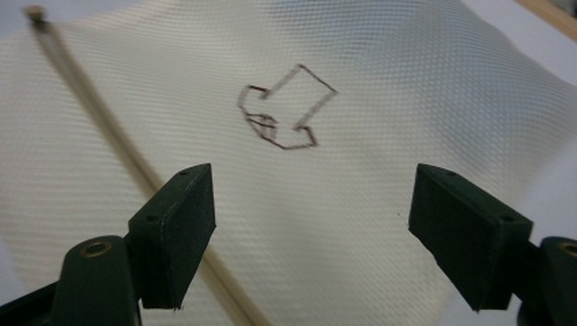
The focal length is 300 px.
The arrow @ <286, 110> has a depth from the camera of 20.2 cm.
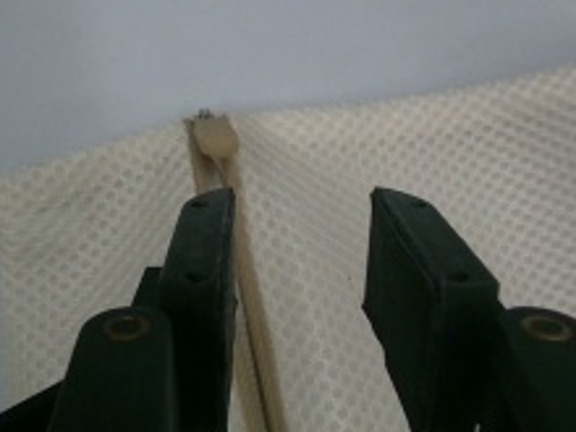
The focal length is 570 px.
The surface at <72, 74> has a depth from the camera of 17.3 cm.
